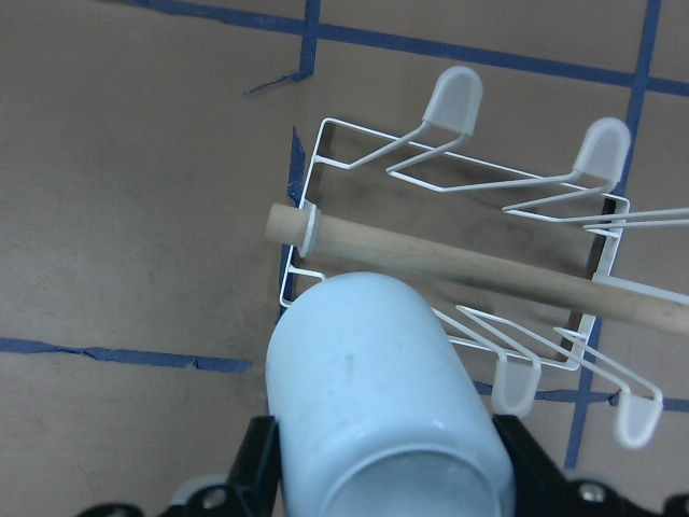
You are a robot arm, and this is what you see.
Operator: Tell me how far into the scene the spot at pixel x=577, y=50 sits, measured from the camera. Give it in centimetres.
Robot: around 34.8 cm
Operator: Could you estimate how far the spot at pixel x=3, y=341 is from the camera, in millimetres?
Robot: around 345 mm
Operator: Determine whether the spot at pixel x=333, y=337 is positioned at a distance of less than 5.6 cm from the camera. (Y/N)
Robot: N
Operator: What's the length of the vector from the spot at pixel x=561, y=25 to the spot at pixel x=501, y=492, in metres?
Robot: around 0.331 m
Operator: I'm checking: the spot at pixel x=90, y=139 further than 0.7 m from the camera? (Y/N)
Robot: N
